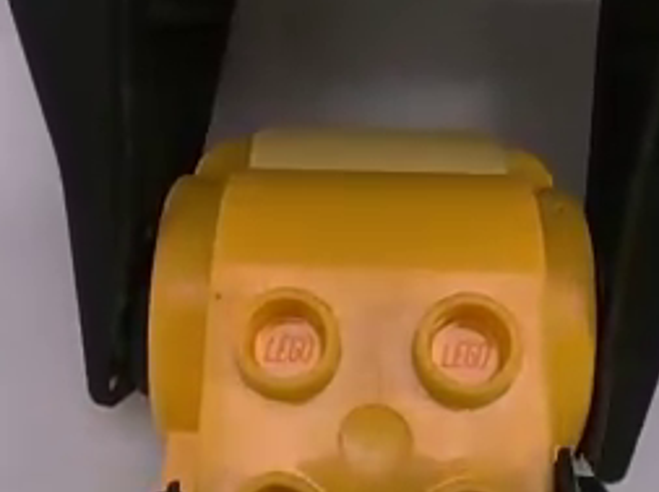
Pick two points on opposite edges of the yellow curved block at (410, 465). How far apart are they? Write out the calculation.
Actual size: about 3.8 cm
Endpoints: (168, 465), (550, 465)
Apparent size = 550 - 168 = 382 px
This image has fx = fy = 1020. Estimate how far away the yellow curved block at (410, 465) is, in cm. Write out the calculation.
Distance from the camera = focal length * actual size / apparent size = 1020 * 3.8 / 382 = 10.1 cm
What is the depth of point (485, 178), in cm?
10.9
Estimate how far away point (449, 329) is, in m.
0.095
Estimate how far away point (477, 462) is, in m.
0.091
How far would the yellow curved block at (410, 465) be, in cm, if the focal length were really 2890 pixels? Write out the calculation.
Distance from the camera = focal length * actual size / apparent size = 2890 * 3.8 / 382 = 28.7 cm
